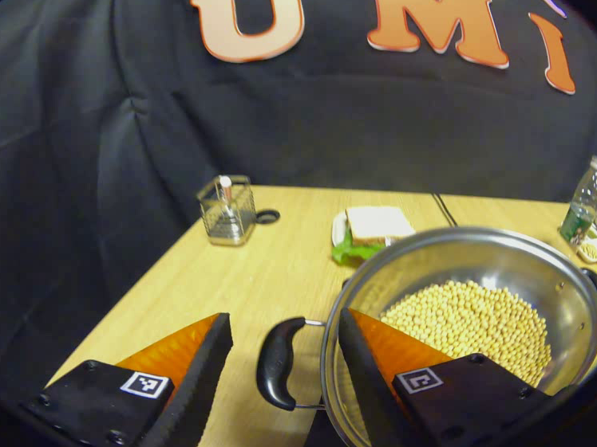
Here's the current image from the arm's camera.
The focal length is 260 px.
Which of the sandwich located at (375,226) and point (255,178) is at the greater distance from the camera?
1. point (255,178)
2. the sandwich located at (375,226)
1
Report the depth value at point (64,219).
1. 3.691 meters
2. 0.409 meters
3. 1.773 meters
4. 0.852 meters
2
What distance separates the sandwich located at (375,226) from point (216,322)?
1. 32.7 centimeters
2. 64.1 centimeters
1
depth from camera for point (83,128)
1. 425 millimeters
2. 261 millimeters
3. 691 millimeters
1
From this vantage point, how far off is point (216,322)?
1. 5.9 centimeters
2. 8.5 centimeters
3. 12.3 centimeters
3
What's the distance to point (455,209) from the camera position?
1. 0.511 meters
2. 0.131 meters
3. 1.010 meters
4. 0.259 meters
1
